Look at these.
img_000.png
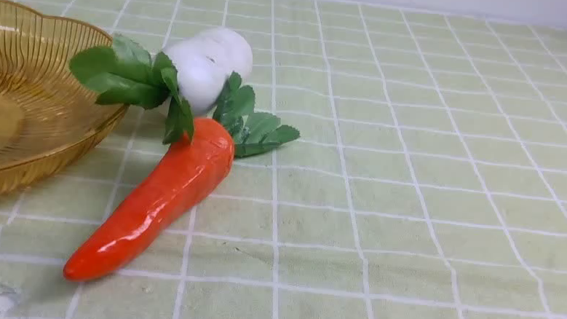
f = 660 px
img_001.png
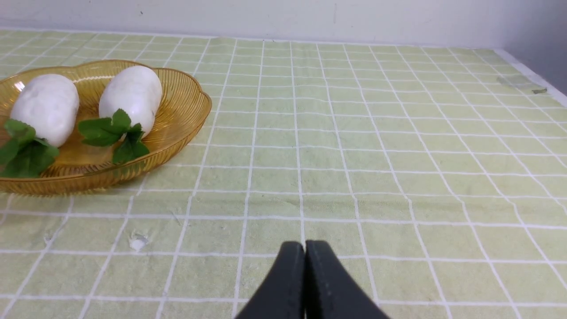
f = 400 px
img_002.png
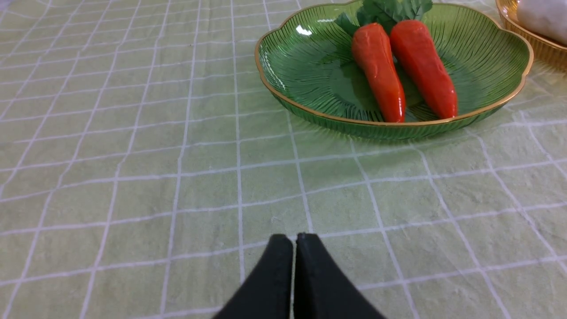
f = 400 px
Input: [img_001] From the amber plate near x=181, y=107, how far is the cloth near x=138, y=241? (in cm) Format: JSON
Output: {"result_cm": 19.0}
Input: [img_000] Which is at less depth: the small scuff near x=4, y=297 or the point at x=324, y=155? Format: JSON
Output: {"result": "small scuff near x=4, y=297"}
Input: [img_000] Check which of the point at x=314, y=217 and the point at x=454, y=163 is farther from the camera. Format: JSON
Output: {"result": "point at x=454, y=163"}
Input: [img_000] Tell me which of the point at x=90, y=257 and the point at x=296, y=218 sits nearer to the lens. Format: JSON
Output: {"result": "point at x=90, y=257"}
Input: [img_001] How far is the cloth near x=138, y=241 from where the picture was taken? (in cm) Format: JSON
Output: {"result_cm": 31.1}
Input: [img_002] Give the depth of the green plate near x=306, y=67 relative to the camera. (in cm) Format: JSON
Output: {"result_cm": 42.7}
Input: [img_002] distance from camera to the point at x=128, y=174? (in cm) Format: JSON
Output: {"result_cm": 32.9}
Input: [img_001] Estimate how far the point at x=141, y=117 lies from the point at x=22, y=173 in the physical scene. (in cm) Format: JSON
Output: {"result_cm": 11.1}
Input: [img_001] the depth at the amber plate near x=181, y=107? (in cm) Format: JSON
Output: {"result_cm": 45.4}
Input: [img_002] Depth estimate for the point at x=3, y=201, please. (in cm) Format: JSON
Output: {"result_cm": 31.5}
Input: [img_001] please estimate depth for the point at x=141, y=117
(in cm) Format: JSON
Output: {"result_cm": 39.4}
